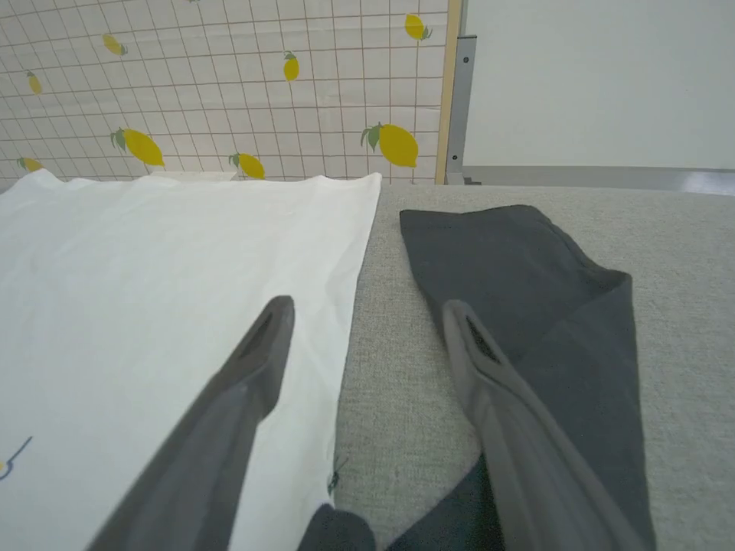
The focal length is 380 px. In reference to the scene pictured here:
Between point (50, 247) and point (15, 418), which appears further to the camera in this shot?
point (50, 247)

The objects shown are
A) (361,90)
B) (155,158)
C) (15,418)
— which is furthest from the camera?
(155,158)

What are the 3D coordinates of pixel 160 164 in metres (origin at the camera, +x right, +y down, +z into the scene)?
(-0.496, -0.267, 0.876)

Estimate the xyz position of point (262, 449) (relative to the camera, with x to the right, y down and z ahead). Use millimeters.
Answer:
(-40, 66, 142)

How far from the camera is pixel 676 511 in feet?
0.40

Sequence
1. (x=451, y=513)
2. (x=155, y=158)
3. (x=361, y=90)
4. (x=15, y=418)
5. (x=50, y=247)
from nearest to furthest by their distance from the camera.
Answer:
(x=451, y=513) < (x=15, y=418) < (x=50, y=247) < (x=361, y=90) < (x=155, y=158)

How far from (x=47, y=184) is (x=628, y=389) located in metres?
0.48

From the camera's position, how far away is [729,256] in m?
0.23

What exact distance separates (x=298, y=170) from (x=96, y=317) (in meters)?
0.70

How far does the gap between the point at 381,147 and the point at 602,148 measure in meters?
0.55

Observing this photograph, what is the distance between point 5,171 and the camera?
938 millimetres

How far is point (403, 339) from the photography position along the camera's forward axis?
18.0 cm

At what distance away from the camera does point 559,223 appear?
0.862 feet

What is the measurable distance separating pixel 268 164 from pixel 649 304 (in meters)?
0.80

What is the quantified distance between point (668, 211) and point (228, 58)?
0.75 meters

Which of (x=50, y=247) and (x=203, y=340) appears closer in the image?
(x=203, y=340)

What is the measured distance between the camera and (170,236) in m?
0.26

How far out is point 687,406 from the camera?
0.15m

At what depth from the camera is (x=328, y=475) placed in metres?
0.13

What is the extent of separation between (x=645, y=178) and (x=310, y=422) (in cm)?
112.2

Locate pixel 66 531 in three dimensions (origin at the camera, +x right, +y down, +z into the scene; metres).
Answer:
(-0.103, 0.088, 0.120)

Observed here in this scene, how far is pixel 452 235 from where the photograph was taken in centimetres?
24.8

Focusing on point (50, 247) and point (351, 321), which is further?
point (50, 247)
